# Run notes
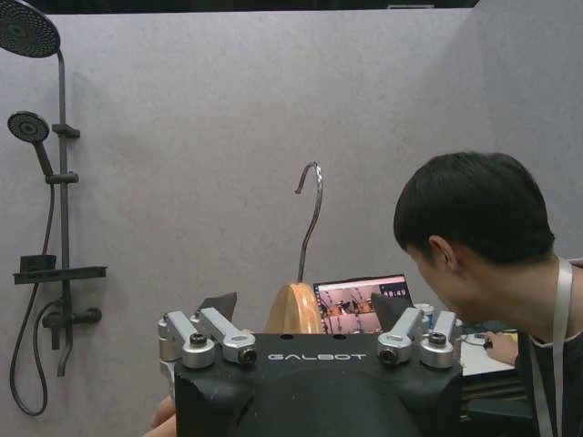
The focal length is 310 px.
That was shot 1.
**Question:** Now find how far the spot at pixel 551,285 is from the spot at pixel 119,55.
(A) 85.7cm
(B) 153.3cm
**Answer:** (B)

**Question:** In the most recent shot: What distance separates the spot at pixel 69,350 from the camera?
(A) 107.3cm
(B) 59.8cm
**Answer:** (A)

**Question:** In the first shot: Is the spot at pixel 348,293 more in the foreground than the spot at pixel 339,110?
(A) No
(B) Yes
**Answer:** (B)

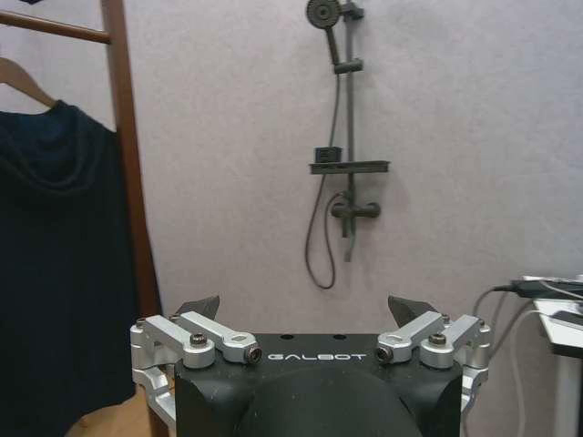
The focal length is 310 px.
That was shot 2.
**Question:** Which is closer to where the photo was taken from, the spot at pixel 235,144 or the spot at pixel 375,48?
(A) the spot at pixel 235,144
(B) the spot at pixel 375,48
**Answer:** (B)

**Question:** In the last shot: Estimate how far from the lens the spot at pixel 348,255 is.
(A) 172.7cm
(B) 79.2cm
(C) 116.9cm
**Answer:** (C)

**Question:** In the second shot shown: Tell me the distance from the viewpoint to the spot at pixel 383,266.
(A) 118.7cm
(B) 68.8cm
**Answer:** (A)

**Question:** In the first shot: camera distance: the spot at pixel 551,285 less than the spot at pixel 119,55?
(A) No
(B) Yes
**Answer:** (B)

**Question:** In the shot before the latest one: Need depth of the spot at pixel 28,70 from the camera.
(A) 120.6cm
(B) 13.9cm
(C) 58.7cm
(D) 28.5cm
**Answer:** (A)

